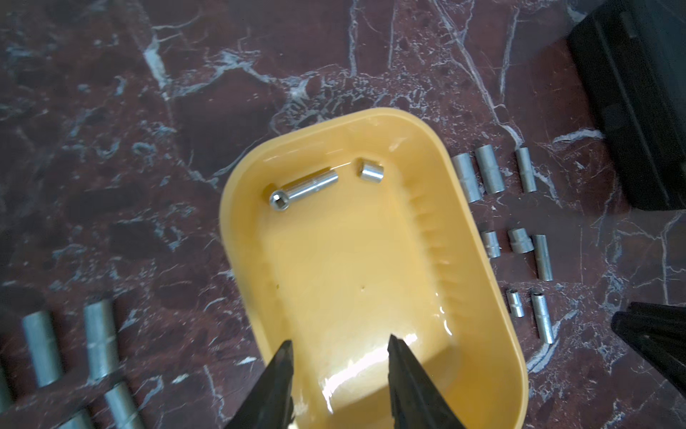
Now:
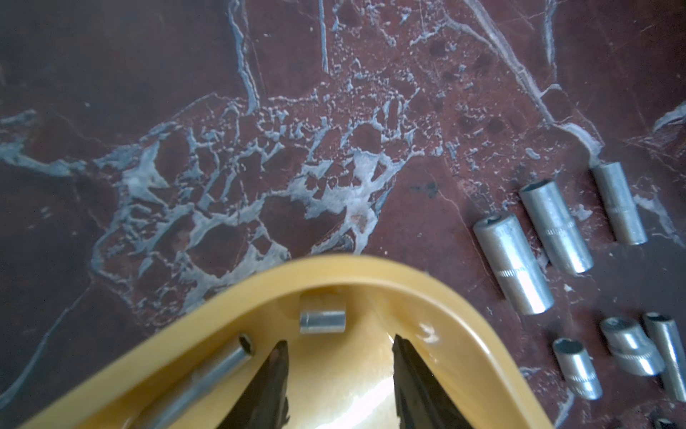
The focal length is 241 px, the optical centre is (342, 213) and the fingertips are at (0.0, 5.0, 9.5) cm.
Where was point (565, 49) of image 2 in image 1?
[510, 88]
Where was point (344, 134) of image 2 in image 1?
[392, 99]
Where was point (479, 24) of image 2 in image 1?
[467, 65]
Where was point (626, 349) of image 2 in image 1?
[517, 239]
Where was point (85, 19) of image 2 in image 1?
[287, 17]
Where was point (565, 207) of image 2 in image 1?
[496, 160]
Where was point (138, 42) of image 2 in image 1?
[307, 33]
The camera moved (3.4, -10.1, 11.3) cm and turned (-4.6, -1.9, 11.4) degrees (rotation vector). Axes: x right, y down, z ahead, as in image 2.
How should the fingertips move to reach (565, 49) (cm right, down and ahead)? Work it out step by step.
Same point in image 1: (510, 88)
Lens distortion: small
Without the rotation = (510, 88) rotated by (4.6, 1.9, -11.4) degrees = (499, 24)
Shift in x = 499 - 565 = -66 px
Pixels from centre = 499 - 342 = 157 px
Depth = (focal length · move right - pixels from centre · move ahead) / shift = (241 · 3.4 - 157 · 11.3) / (-66) = (819.4 - 1774.1) / (-66) = -954.7 / (-66) = 14.5 cm
Right of the camera ≈ 13.5 cm
Down from the camera ≈ -9.3 cm
From the fingertips = (right, down, depth) - fingertips = (13.5, -9.3, 14.5) - (0.0, 5.0, 9.5) = (13.5, -14.3, 5.0) cm
Between the fingers? no
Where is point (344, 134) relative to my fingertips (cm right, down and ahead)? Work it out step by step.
Same point in image 1: (392, 99)
Lens distortion: small, but non-square pixels can throw off triangulation
Estimated depth ≈ 12.5 cm
Right of the camera ≈ 0.1 cm
Down from the camera ≈ -3.9 cm
From the fingertips = (right, down, depth) - fingertips = (0.1, -3.9, 12.5) - (0.0, 5.0, 9.5) = (0.1, -8.9, 3.0) cm
Between the fingers? no
